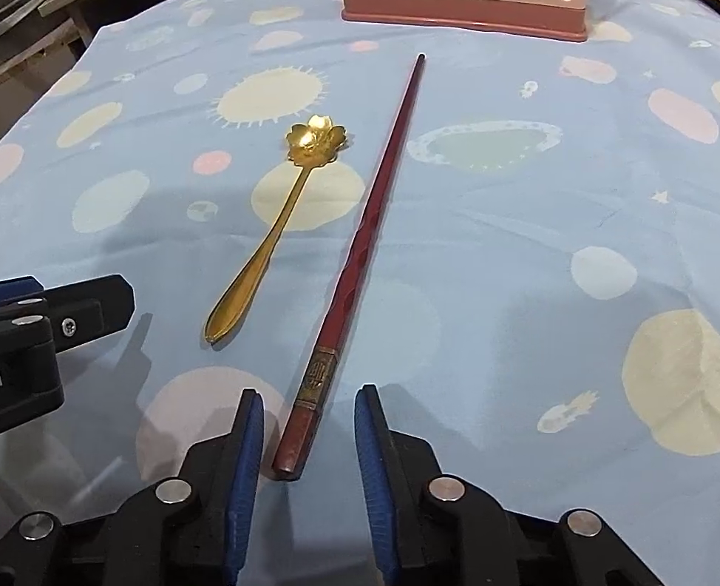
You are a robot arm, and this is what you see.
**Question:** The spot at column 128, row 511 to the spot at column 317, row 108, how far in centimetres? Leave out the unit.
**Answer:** 21.3

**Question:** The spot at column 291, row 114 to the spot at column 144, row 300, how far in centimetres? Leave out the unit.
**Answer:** 12.6

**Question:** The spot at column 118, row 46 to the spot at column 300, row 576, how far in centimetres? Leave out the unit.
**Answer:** 47.0

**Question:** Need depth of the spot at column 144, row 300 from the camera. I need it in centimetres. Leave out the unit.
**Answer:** 16.4

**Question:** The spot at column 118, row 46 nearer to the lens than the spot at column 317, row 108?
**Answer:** no

